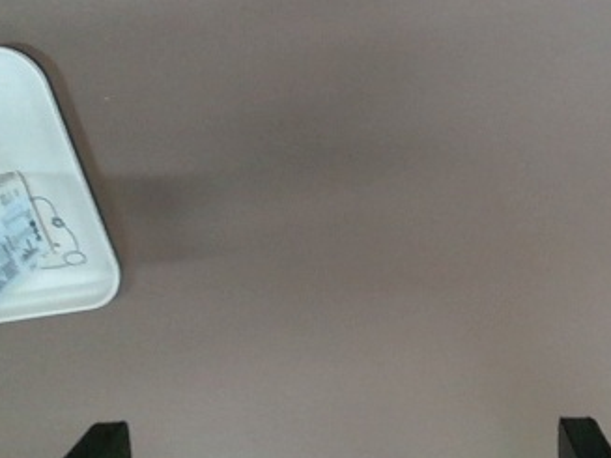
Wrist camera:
the point at (19, 79) distance from viewpoint: 53.7 centimetres
the point at (548, 143) distance from viewpoint: 49.4 centimetres
the point at (298, 268) distance from viewpoint: 57.8 centimetres
